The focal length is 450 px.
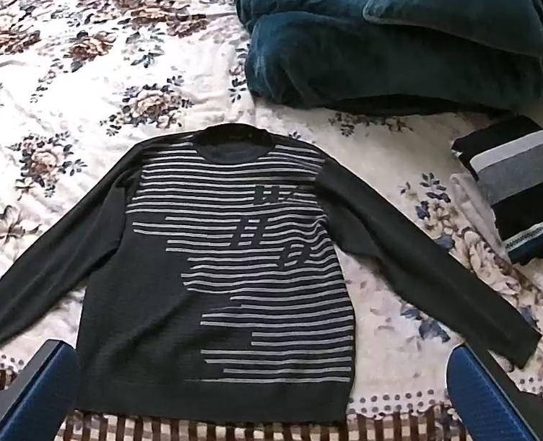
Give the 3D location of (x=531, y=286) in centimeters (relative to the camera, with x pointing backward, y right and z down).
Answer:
(-77.4, 52.1, 13.4)

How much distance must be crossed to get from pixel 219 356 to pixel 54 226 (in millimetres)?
433

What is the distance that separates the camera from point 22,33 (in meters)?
1.284

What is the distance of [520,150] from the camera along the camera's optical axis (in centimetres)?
79.2

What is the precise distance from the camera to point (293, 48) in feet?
3.114

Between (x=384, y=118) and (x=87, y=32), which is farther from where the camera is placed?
(x=87, y=32)

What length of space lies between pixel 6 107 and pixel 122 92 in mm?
354

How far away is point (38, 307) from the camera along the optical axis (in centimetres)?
71.3

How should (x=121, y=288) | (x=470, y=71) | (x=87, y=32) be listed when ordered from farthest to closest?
(x=87, y=32) > (x=470, y=71) > (x=121, y=288)

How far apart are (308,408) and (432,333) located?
0.835ft

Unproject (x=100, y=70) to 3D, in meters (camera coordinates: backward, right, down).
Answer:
(-1.134, -0.482, -0.423)

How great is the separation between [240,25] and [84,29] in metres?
0.518

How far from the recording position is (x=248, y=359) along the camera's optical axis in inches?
27.07

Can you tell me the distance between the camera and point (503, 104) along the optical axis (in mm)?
929

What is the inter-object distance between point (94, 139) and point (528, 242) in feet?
3.197

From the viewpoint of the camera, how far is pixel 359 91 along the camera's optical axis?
3.215 feet

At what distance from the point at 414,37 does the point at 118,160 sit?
0.703 m

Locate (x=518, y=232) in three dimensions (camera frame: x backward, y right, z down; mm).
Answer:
(-773, 483, 25)

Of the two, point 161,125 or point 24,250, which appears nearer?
point 24,250

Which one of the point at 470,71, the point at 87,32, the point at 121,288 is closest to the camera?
the point at 121,288

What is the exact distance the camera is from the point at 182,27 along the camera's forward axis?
4.088 feet

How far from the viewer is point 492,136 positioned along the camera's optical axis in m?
0.840

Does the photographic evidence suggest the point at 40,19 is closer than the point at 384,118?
No
